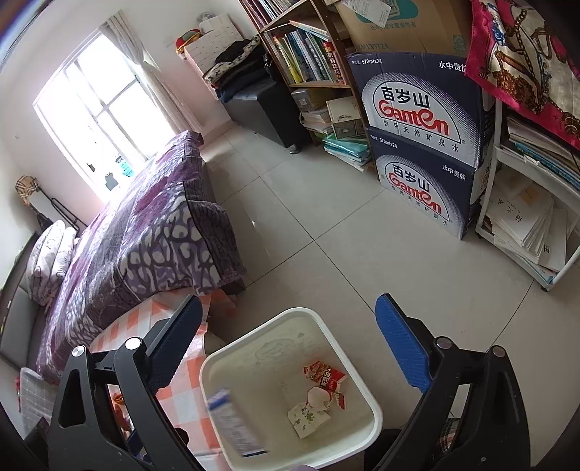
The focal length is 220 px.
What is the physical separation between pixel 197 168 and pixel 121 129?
1961 mm

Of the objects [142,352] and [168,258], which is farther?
[168,258]

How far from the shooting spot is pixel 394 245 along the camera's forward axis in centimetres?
58.5

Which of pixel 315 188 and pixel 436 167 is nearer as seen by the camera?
pixel 436 167

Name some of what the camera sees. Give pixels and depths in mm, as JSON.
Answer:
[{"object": "bin", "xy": [366, 391], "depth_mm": 195}, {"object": "noodle cup", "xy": [324, 377], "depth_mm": 402}, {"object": "small floral paper packet", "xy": [308, 417], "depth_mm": 343}, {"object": "carton", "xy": [232, 422], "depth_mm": 254}]

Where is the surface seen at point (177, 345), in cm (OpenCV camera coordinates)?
(-4.8, 4.6, 7.8)

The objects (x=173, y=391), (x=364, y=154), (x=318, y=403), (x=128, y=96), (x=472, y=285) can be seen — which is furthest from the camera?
(x=128, y=96)

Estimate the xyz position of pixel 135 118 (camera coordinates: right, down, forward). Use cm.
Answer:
(-167.9, -127.9, 173.5)

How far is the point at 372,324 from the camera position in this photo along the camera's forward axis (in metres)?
0.483

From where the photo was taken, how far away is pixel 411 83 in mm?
335

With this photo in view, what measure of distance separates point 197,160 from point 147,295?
0.599 metres

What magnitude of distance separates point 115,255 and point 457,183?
3.109 ft

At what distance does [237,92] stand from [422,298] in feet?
5.168

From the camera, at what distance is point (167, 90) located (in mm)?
1605

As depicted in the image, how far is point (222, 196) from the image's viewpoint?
1197mm

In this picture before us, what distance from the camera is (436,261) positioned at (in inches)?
19.53

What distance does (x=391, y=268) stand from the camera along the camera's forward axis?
549 mm

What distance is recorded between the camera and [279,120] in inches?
38.23
